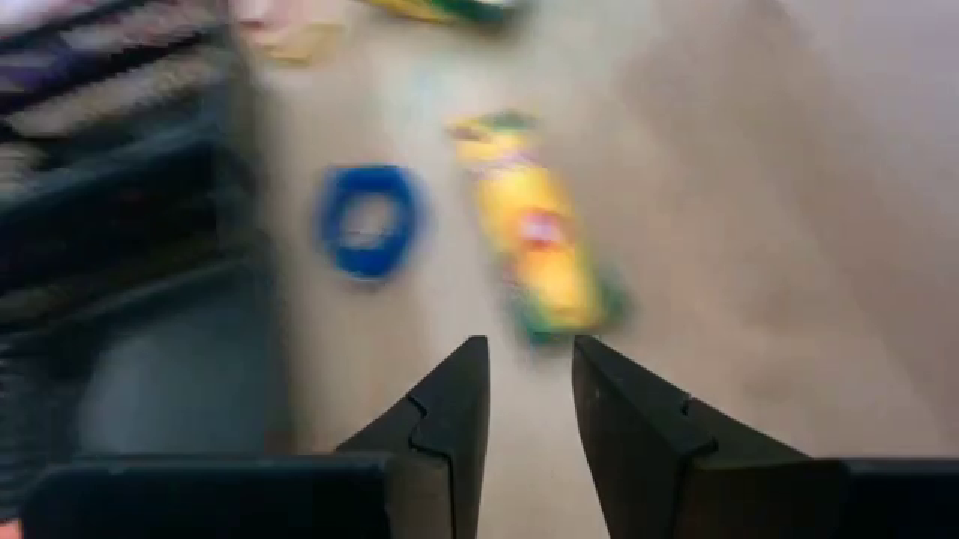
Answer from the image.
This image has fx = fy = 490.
[request] how far is the yellow packet at [540, 247] off the gripper centerline, left or right? Use a full sentence.
[reply] The sideways correction needed to align the end effector with the yellow packet at [540, 247] is 0.9cm right.
[request] How much reach is still needed along the approach axis to get level with the yellow packet at [540, 247]? Use a full sentence.
[reply] Looking down the gripper's axis, the fingertips are behind the yellow packet at [540, 247] by 6.2cm.
